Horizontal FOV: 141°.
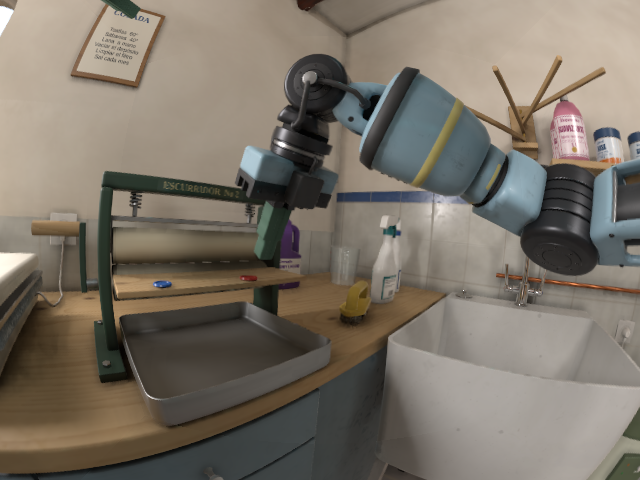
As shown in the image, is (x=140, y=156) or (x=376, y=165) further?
(x=140, y=156)

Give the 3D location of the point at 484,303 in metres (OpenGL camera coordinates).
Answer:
(0.547, -0.211, -0.726)

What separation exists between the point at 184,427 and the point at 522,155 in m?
0.45

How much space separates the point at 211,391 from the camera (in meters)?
0.22

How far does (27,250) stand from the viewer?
14.28 inches

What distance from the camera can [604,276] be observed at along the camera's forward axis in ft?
1.63

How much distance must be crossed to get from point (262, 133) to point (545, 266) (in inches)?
37.84

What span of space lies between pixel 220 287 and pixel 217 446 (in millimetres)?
215

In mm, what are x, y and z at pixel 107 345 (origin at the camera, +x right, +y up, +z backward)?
(-311, -155, -268)

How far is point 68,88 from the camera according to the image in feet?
1.26

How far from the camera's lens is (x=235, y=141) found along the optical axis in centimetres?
84.3

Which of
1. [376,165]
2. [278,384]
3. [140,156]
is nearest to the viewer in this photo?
[376,165]

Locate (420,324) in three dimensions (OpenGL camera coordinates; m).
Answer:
(0.257, -0.216, -0.607)

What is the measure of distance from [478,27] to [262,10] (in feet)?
3.23

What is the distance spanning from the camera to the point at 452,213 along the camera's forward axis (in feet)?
3.00

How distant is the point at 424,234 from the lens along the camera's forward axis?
99.3cm

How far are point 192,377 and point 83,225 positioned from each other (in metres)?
0.26

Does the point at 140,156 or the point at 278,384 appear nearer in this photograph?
the point at 278,384

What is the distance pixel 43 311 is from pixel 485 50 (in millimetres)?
1698

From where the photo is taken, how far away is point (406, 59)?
1013 millimetres

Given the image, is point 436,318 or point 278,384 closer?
point 278,384

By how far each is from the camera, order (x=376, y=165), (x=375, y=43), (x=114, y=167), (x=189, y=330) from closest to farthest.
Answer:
(x=376, y=165), (x=189, y=330), (x=114, y=167), (x=375, y=43)

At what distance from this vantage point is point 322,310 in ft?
2.17
